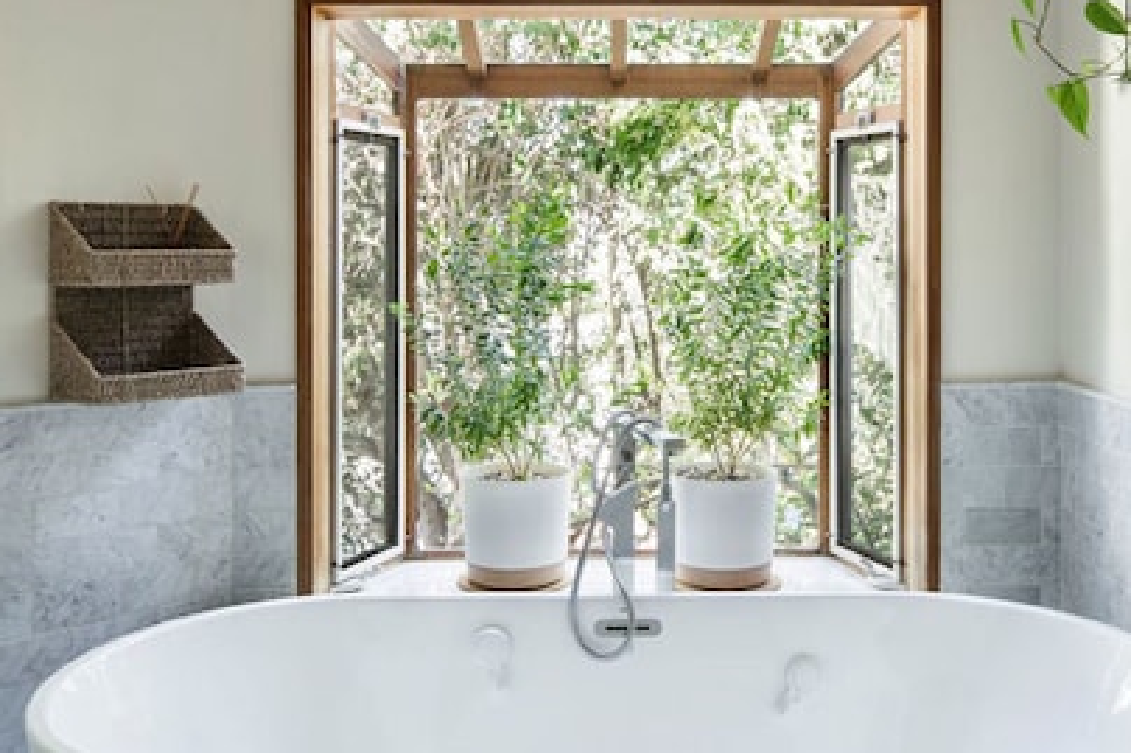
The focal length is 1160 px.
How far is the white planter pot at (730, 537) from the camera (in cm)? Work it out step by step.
Endpoints: (716, 473), (716, 591)
Physical span ≈ 29.4 cm
Span in pixels = 591 − 473 = 118 px
Distance = focal length × physical span ÷ span in pixels = 1160 × 29.4 ÷ 118 = 289.0 cm
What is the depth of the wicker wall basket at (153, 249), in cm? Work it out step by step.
Endpoints: (48, 246), (233, 246)
Physical span ≈ 39.3 cm
Span in pixels = 233 − 48 = 185 px
Distance = focal length × physical span ÷ span in pixels = 1160 × 39.3 ÷ 185 = 246.4 cm
